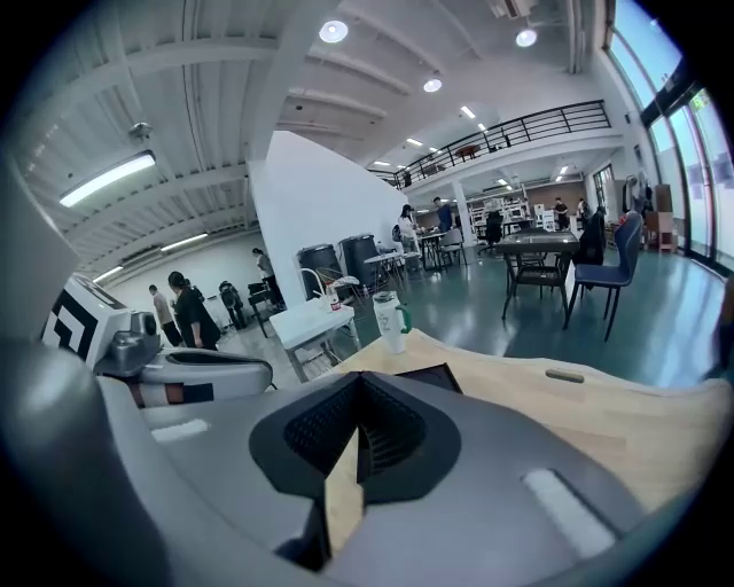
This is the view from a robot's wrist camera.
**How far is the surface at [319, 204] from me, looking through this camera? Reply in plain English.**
I'd say 2.87 m.

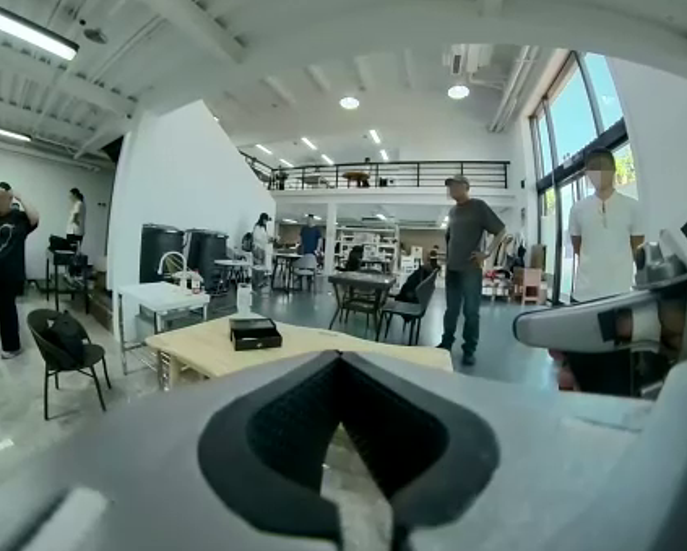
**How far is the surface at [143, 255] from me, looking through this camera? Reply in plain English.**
I'd say 2.57 m.

